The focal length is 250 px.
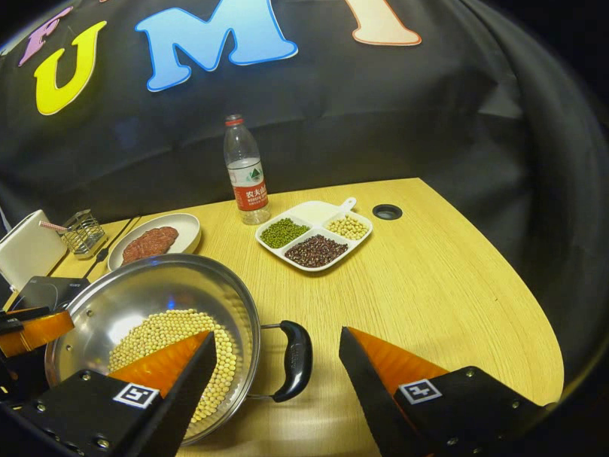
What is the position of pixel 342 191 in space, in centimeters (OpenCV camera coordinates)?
(8.7, -9.3, 53.0)

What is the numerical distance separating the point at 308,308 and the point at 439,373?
0.20 m

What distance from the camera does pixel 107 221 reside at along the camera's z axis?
554 millimetres

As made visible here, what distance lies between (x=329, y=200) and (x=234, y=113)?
0.978 feet

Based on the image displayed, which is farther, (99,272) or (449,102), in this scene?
(449,102)

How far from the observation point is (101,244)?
0.44 meters

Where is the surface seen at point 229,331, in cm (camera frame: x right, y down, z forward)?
(-7.4, 12.1, 21.8)

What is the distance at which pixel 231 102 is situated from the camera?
17.05 inches

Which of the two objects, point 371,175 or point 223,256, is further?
point 371,175

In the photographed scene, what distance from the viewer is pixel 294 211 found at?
444mm

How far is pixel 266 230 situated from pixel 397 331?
0.904 feet

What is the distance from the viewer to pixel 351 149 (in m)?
0.51

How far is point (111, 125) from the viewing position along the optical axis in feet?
1.32

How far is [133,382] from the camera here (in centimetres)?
6.4

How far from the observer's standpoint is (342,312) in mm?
260

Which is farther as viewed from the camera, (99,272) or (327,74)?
(327,74)

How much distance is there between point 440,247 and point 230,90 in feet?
1.70

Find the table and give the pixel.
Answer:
[430,283]
